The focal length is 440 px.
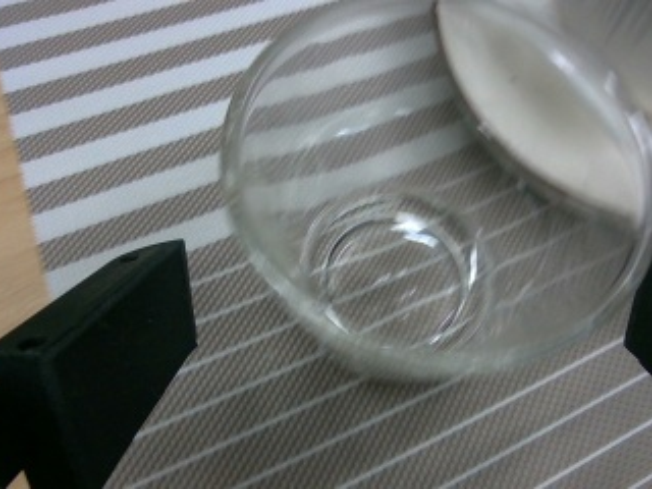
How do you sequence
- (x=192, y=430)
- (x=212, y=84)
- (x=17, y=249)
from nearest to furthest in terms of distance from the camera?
(x=192, y=430) < (x=17, y=249) < (x=212, y=84)

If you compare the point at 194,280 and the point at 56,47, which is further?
the point at 56,47

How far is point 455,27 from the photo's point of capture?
0.506ft

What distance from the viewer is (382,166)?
0.168 meters

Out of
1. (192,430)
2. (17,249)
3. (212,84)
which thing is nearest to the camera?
(192,430)

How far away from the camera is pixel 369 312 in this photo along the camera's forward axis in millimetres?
150

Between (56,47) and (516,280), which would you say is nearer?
(516,280)

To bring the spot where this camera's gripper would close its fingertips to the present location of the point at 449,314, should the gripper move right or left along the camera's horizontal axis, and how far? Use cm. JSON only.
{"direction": "right", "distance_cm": 2.2}

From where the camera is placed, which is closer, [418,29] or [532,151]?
[532,151]

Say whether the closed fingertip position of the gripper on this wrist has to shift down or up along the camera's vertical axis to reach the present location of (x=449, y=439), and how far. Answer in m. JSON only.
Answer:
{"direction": "down", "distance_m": 0.054}

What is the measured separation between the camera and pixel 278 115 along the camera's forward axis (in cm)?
17.5

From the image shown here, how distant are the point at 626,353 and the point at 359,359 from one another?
9.2 cm

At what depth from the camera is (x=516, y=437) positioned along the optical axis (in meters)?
0.135

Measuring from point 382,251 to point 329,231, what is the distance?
21 millimetres

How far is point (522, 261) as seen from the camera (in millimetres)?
154

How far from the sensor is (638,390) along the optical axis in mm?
137

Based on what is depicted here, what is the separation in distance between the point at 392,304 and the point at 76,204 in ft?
0.391

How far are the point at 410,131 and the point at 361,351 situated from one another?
0.288 feet

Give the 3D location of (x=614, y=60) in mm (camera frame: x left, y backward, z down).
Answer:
(-90, -129, -58)

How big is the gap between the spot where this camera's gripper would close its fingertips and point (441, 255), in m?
0.048

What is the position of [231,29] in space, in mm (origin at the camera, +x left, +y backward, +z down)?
(40, -194, -92)

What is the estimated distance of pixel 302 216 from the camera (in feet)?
0.533

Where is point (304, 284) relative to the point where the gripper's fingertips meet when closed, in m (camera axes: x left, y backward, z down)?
(0.028, -0.041, 0.006)

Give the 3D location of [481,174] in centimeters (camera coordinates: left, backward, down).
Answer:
(-6.0, -16.5, -2.7)

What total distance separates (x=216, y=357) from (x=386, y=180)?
8.6 centimetres

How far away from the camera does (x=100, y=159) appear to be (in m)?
0.175

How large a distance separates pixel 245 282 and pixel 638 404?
0.138m
